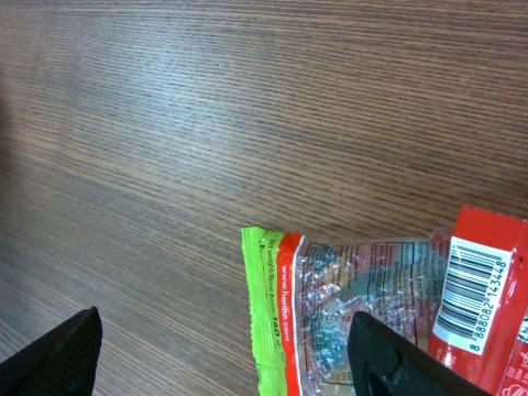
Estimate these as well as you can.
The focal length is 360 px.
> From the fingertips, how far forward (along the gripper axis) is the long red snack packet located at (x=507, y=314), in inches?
0.4 inches
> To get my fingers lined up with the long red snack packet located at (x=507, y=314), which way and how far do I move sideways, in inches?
3.3 inches to the right
